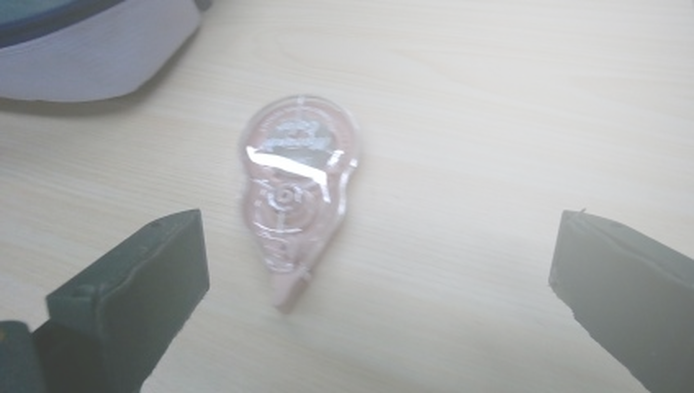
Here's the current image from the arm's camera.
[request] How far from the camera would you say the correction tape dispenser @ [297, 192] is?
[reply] The correction tape dispenser @ [297, 192] lies at roughly 136 millimetres from the camera.
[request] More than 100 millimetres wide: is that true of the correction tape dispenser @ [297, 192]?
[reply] no
